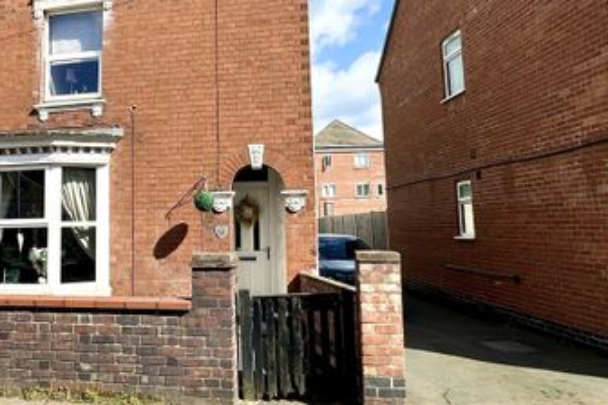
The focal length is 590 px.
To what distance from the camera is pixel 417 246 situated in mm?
17072

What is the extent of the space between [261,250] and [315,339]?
383 cm

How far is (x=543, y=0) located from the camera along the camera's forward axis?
33.4 feet

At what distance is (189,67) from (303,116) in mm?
2025

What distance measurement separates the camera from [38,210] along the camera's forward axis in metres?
8.85

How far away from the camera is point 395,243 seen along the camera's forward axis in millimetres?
19365

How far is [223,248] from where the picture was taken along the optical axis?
9.07 m

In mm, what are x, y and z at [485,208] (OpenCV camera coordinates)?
(3477, 59, 12654)

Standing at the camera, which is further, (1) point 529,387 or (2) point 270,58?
(2) point 270,58

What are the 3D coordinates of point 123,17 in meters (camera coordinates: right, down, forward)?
(-3.03, -3.13, 9.46)

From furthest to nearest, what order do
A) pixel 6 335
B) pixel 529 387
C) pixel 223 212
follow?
pixel 223 212 > pixel 529 387 > pixel 6 335

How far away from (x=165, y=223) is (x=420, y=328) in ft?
16.7

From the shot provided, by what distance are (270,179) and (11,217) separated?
4.24m

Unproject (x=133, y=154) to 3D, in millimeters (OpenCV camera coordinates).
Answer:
(-2760, -761, 9281)

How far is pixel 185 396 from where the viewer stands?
19.6ft

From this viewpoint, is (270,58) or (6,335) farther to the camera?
(270,58)

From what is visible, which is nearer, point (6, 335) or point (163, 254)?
point (6, 335)

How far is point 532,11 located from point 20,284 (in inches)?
374

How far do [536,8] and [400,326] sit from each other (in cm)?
686

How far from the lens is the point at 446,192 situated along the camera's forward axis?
14877mm

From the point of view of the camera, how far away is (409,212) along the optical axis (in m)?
17.5

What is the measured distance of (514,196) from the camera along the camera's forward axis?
11.5 m

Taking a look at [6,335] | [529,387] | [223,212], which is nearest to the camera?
[6,335]
